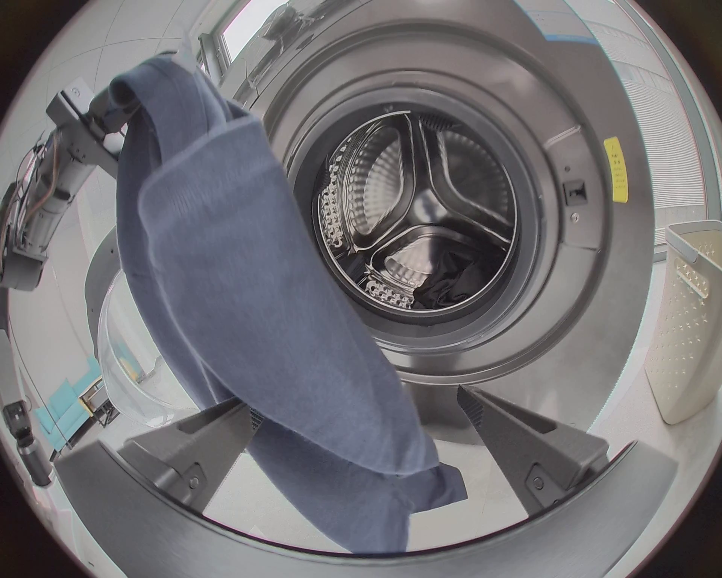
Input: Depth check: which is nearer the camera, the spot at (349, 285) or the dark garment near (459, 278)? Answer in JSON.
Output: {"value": "dark garment near (459, 278)"}
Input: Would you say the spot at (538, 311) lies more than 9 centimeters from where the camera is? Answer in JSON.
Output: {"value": true}
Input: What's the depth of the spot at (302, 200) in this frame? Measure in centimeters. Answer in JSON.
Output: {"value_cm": 26.7}
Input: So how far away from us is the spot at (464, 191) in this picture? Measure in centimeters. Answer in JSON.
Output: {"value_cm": 36.7}
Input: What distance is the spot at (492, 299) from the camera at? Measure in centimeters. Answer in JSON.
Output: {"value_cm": 20.4}
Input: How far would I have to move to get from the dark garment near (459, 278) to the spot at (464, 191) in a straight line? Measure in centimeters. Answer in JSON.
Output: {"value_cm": 21.5}
